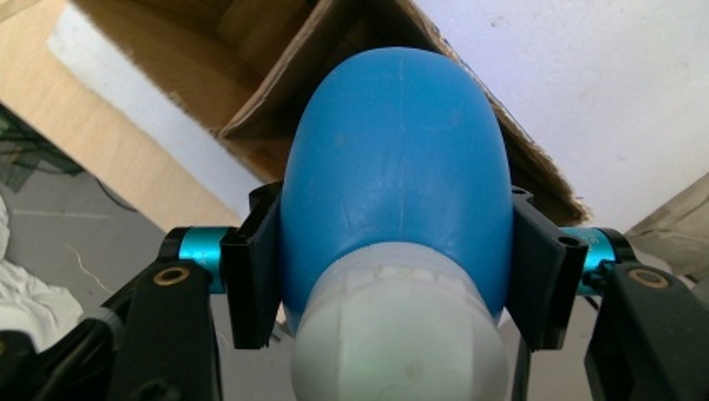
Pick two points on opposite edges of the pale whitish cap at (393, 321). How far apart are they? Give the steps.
Real size ~ 3.2 cm
Edges: (301, 321), (492, 321)
Size in pixels = 492 - 301 = 191 px
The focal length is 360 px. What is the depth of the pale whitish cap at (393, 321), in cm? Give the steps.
Depth = focal length * real size / size in pixels = 360 * 3.2 / 191 = 6.0 cm
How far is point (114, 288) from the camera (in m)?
1.283
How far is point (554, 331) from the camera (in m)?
0.081
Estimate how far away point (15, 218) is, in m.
1.205
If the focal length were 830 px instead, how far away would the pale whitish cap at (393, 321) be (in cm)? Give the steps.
Depth = focal length * real size / size in pixels = 830 * 3.2 / 191 = 13.9 cm
